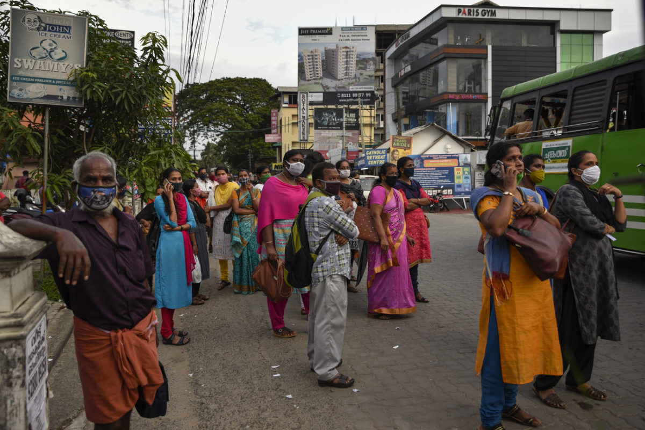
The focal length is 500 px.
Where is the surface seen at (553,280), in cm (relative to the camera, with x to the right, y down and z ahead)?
(181, 51, 392)

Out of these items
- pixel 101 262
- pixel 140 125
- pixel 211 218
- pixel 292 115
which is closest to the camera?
pixel 101 262

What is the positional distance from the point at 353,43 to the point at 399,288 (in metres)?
36.1

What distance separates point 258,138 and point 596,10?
94.8ft

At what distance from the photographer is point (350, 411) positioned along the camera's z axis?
3.53 meters

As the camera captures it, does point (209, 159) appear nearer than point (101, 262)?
No

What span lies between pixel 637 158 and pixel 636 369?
400 centimetres

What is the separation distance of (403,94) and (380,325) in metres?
40.4

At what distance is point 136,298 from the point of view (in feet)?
8.10

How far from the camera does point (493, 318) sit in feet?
10.1

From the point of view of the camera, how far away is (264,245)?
508 cm

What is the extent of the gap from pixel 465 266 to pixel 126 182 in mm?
6083

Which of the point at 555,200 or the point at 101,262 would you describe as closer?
the point at 101,262

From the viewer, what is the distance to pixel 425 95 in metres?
38.7

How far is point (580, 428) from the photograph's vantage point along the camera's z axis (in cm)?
319

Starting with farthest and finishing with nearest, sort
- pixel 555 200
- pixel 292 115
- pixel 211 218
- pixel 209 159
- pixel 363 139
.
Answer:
pixel 209 159
pixel 292 115
pixel 363 139
pixel 211 218
pixel 555 200

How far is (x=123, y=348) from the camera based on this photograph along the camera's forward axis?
2.39 meters

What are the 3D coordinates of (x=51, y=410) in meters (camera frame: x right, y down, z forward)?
(-1.95, 1.41, 3.59)

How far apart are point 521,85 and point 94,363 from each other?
9.73 meters

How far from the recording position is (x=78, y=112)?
6.32 meters

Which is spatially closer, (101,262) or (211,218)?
(101,262)

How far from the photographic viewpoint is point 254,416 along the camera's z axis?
3498 millimetres

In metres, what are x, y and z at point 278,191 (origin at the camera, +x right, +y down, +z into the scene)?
(-0.45, -0.24, 5.19)
